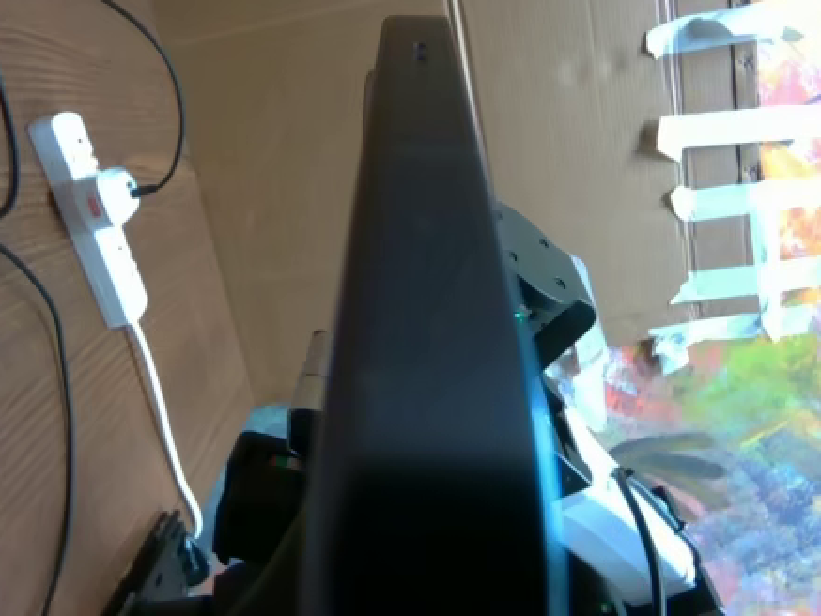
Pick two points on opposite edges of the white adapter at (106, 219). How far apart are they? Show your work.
Physical size: about 20.3 cm
Opposite edges: (64, 114), (143, 312)
Size in pixels = sqrt((143 - 64)^2 + (312 - 114)^2) = 213 px
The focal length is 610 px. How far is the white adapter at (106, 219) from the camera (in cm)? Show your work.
Depth = focal length * physical size / size in pixels = 610 * 20.3 / 213 = 58.1 cm
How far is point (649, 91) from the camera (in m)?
0.886
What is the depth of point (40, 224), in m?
0.516
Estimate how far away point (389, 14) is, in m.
0.876
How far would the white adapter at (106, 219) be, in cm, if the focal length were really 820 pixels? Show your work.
Depth = focal length * physical size / size in pixels = 820 * 20.3 / 213 = 78.2 cm
